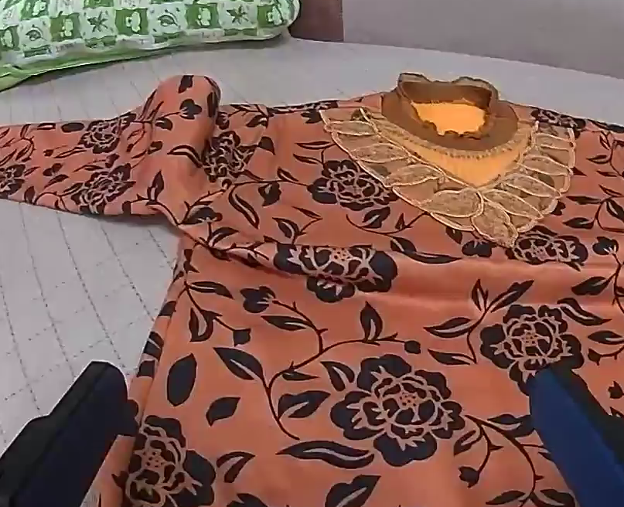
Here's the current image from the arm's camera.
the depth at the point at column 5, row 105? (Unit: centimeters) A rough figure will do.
56
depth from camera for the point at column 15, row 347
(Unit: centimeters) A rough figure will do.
30
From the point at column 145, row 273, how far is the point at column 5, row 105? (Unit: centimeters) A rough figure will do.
44
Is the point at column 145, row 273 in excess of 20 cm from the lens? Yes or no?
yes
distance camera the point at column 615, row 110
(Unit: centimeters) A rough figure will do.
54
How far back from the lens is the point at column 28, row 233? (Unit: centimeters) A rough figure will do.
38
